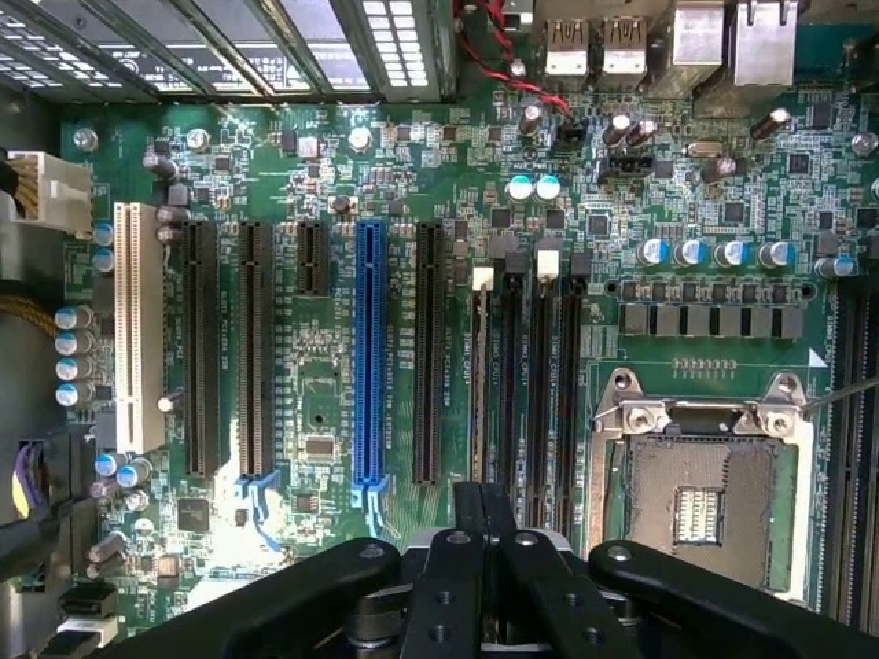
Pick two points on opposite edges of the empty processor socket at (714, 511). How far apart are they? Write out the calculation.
Real size ≈ 4.8 cm
Endpoints: (631, 508), (769, 513)
Apparent size = √((769 − 631)² + (513 − 508)²) = 138 px
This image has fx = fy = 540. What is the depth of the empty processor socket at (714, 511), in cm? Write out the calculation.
Distance = focal length × real size / apparent size = 540 × 4.8 / 138 = 18.8 cm
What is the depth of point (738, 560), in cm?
18.7
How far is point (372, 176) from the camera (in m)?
0.19
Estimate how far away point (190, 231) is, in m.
0.18
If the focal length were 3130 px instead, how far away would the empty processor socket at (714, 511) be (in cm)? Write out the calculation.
Distance = focal length × real size / apparent size = 3130 × 4.8 / 138 = 108.9 cm
